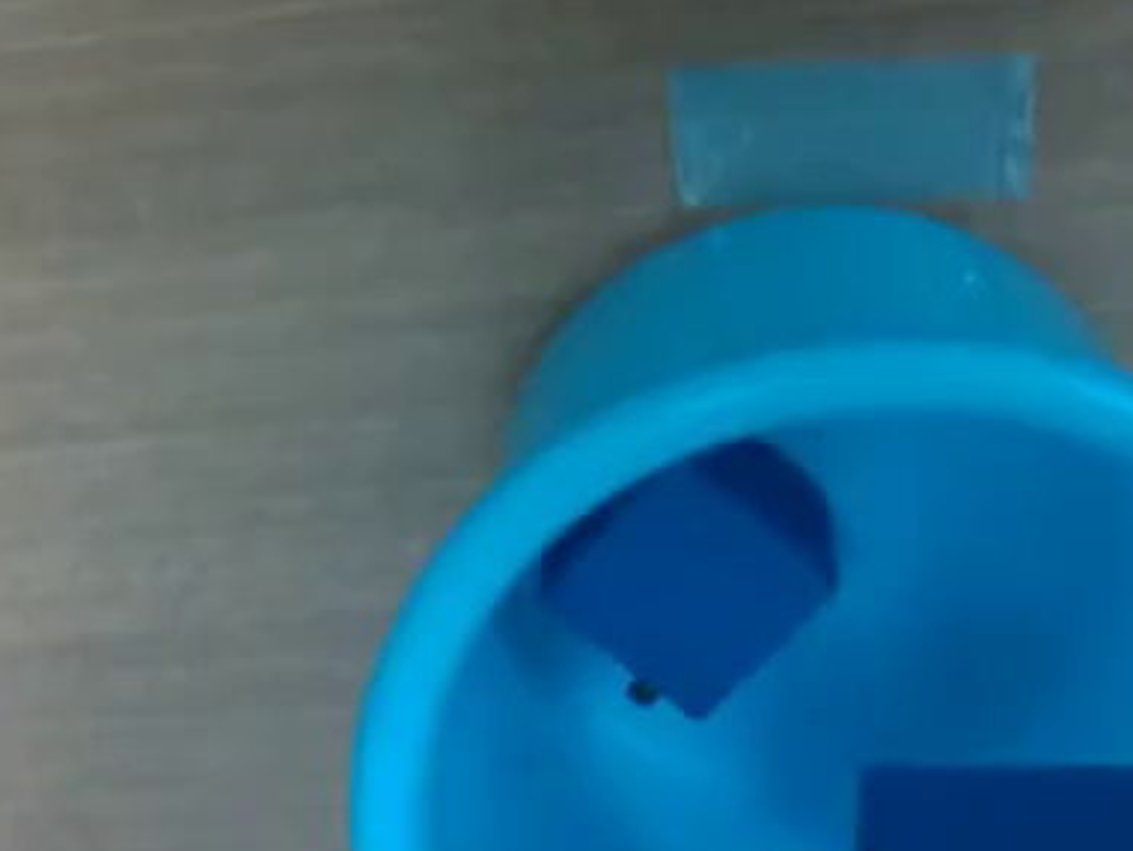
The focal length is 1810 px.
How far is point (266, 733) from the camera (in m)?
0.254
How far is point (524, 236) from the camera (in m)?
0.228
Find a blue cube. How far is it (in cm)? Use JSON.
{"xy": [691, 578], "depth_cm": 20.6}
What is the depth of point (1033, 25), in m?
0.218
